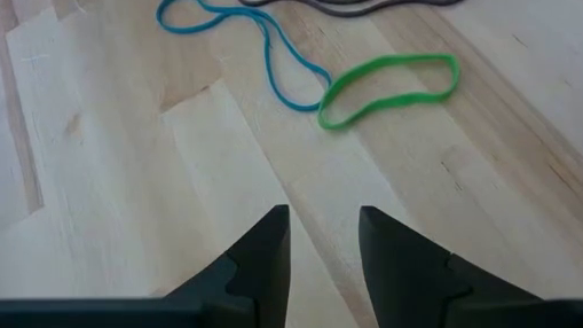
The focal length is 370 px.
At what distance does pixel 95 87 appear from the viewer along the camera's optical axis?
9.51 inches

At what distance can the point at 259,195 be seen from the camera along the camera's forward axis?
192 millimetres

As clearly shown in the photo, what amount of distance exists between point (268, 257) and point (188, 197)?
138 millimetres

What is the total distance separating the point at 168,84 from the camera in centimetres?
22.8

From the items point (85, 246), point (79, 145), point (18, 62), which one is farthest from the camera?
point (18, 62)

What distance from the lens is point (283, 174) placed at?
193mm

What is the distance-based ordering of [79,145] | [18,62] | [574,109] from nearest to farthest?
[574,109] < [79,145] < [18,62]

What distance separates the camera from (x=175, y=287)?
187 millimetres

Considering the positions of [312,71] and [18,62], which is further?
[18,62]

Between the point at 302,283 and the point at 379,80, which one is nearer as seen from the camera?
the point at 302,283

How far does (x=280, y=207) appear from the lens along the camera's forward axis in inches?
4.15

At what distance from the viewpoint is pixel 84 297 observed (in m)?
0.20

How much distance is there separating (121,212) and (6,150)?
10.5 cm

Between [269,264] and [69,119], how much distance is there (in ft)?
0.73

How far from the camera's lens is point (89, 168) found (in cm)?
22.2

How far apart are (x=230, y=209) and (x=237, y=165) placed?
0.93 inches

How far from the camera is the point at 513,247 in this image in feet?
0.52

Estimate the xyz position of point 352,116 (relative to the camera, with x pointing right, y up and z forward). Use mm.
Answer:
(31, 25, 192)

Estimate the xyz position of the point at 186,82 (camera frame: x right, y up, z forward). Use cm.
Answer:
(-6.4, 5.0, 22.6)

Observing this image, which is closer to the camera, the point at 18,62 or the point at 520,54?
the point at 520,54

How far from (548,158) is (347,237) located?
9.7cm

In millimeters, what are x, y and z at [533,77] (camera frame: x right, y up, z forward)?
(118, 42, 178)

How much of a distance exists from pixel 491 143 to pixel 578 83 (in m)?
0.05
